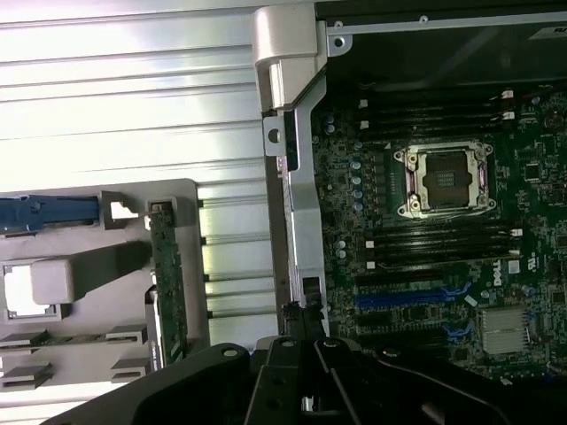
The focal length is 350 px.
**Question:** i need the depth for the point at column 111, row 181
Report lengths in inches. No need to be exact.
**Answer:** It's roughly 14 inches from the lens.

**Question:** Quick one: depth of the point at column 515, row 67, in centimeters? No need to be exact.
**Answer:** The point at column 515, row 67 sits about 31 centimeters away.

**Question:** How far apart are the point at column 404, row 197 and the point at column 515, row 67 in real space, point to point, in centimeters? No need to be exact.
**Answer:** Estimated: 15 centimeters.

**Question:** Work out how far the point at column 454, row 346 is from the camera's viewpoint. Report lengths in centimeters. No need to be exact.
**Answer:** Estimated at 36 centimeters.

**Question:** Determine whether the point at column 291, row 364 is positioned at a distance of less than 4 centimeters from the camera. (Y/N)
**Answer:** N

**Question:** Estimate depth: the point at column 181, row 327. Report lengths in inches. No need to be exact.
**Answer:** Close to 13 inches.

